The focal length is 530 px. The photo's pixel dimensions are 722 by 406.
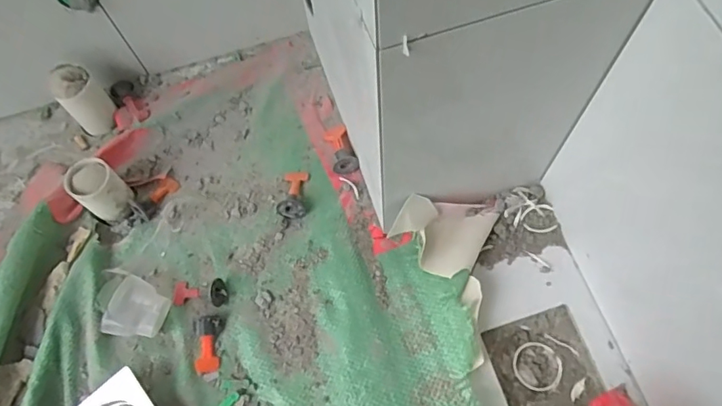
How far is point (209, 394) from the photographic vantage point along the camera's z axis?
1.804ft

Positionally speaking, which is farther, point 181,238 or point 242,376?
point 181,238

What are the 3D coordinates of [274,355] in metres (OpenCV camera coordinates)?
(-0.092, 0.162, 0.564)

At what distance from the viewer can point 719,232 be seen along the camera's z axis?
0.590 m

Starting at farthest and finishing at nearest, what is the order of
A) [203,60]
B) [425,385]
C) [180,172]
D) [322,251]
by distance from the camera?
1. [203,60]
2. [180,172]
3. [322,251]
4. [425,385]

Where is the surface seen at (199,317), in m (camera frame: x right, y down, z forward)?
(-0.175, 0.124, 0.572)

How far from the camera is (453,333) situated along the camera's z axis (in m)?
0.551

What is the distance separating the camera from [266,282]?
0.597m

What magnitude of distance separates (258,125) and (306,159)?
0.081 metres

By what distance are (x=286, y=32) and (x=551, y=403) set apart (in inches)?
22.53

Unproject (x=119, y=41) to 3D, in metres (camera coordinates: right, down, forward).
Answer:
(-0.305, -0.203, 0.667)

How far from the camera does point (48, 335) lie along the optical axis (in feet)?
1.865

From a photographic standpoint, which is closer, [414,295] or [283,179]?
[414,295]

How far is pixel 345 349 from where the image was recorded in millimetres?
556

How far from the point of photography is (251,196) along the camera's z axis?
25.21 inches

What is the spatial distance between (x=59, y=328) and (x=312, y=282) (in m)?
0.275

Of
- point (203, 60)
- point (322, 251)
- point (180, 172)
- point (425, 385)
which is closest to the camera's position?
point (425, 385)

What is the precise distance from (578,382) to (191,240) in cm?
45.8

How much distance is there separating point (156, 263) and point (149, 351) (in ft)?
0.332

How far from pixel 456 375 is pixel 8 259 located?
50.3 centimetres

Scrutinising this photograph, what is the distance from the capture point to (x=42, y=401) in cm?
54.5

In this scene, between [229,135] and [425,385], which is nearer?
[425,385]

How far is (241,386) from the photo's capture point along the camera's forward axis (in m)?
0.554
